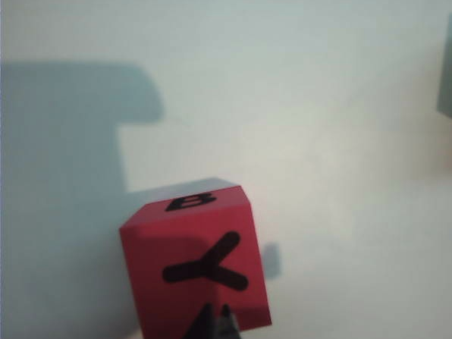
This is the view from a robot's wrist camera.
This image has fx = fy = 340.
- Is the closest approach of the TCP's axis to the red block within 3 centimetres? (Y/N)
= Y.
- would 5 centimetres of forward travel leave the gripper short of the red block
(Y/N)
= N.
